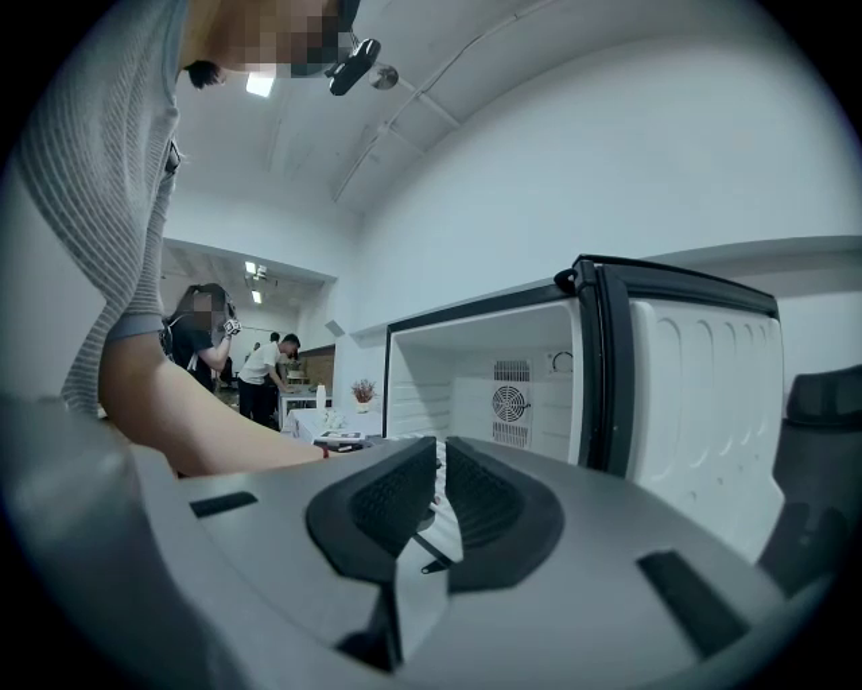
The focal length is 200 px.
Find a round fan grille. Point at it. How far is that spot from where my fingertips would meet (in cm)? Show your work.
Where the fingertips would meet: at (423, 437), depth: about 10.7 cm
Round fan grille: at (509, 403), depth: about 44.4 cm
Ahead = object depth - fingertip depth = 44.4 - 10.7 = 33.7 cm
Right of the fingertips: about 17.6 cm
Down from the fingertips: about 9.0 cm
Straight-line distance = sqrt(ahead^2 + right^2 + down^2) = sqrt(33.7^2 + 17.6^2 + 9.0^2) = 39.1 cm
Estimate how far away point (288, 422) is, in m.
1.27
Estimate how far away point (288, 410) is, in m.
1.94
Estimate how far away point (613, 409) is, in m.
0.12
